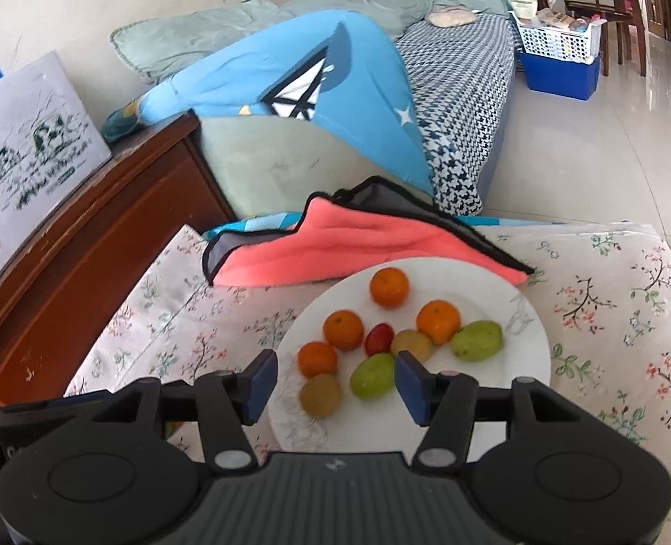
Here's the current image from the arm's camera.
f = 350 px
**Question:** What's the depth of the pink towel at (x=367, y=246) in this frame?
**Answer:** 0.334 m

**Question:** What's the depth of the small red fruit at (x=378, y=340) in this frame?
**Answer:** 0.248 m

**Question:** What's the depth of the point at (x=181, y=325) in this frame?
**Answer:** 0.375 m

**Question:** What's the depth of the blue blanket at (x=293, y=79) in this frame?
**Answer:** 0.329 m

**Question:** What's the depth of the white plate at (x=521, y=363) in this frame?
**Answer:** 0.204 m

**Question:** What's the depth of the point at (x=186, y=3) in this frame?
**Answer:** 0.708 m

